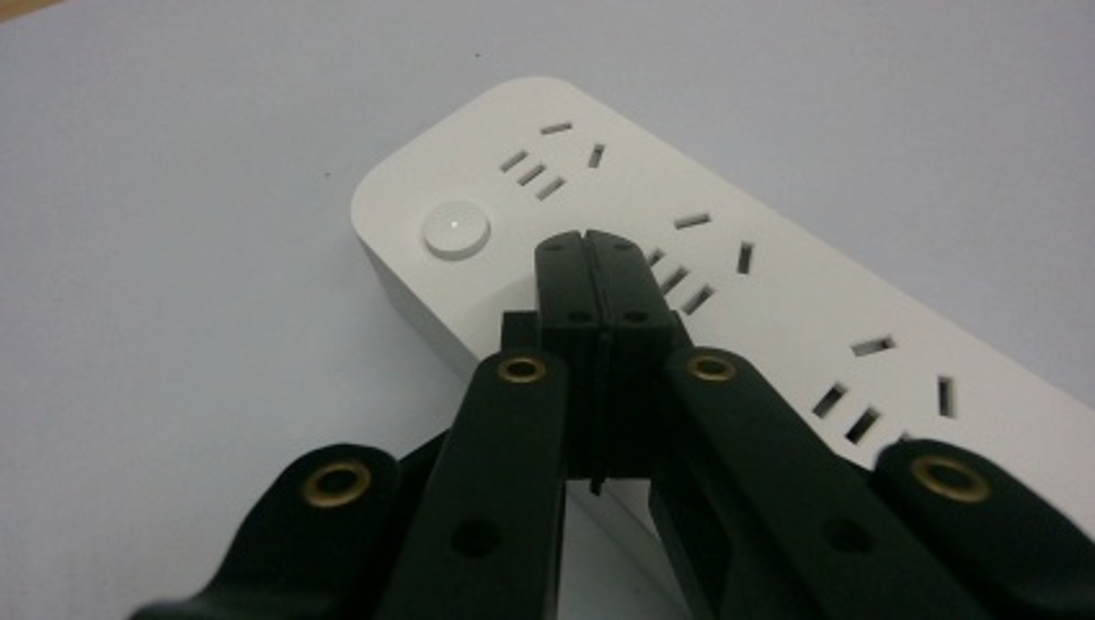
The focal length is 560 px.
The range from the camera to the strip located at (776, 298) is 0.108 m.
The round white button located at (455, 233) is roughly 0.014 m across.
